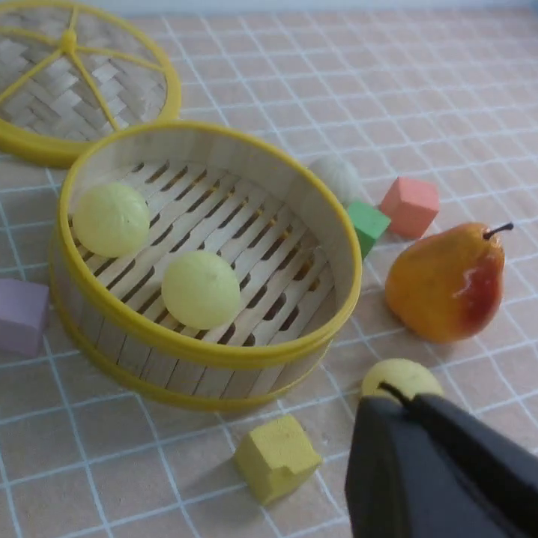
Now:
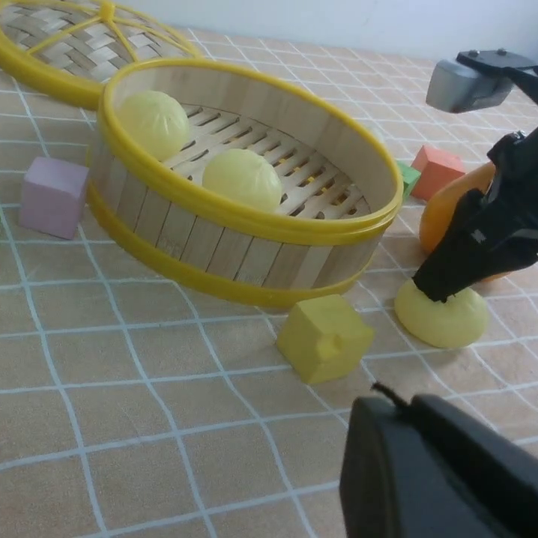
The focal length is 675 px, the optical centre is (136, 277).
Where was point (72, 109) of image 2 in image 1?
[37, 170]
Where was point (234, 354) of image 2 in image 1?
[192, 477]
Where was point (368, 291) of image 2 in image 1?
[328, 375]
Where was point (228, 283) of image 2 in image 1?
[187, 397]
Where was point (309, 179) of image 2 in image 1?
[274, 247]
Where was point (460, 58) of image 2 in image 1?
moved
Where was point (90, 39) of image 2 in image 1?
[52, 82]
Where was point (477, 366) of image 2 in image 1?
hidden
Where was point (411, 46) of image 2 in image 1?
[406, 7]
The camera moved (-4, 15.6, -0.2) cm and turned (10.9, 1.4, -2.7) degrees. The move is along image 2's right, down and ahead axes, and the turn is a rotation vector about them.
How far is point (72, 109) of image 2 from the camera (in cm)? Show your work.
Match in image 1: (37, 170)
Lens distortion: small
Corrected for the turn = (37, 170) rotated by (-10.9, -1.4, 2.7) degrees = (23, 294)
Shift in y = 294 - 109 = 185 px
Pixels from centre = 294 - 277 = 17 px
Depth = (focal length * move down - pixels from centre * move ahead) / shift = (675 * 15.6 - 17 * (-0.2)) / 185 = (10530 - (-3.4)) / 185 = 10533.4 / 185 = 56.9 cm
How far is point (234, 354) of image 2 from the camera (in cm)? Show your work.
Match in image 1: (192, 477)
Lens distortion: small
Corrected for the turn = (192, 477) rotated by (-10.9, -1.4, 2.7) degrees = (166, 629)
Shift in y = 629 - 354 = 275 px
Pixels from centre = 629 - 277 = 352 px
Depth = (focal length * move down - pixels from centre * move ahead) / shift = (675 * 15.6 - 352 * (-0.2)) / 275 = (10530 - (-70.4)) / 275 = 10600.4 / 275 = 38.5 cm
